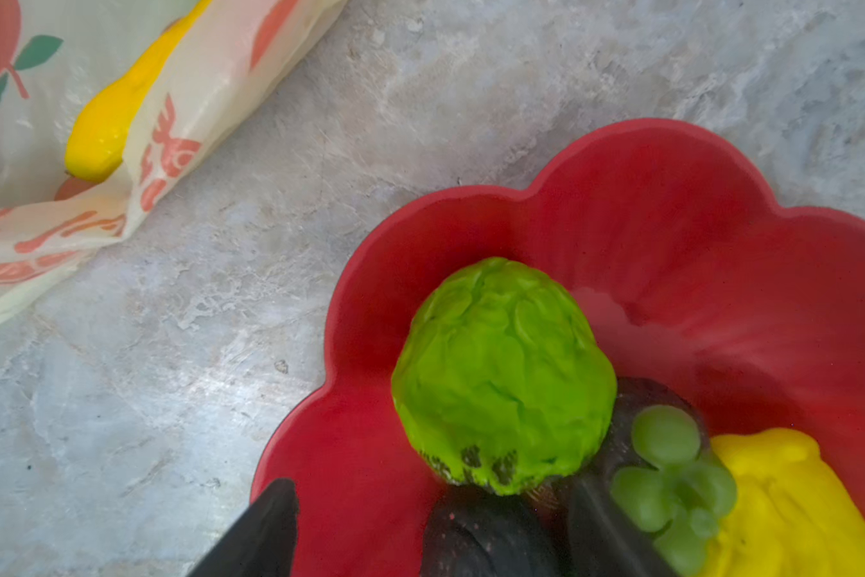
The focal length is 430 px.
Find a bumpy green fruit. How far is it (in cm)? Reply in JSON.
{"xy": [503, 372], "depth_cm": 12.3}
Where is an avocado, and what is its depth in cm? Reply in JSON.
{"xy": [489, 572], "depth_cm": 15.5}
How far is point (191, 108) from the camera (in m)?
0.114
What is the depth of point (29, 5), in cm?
17.4
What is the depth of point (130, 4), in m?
0.176
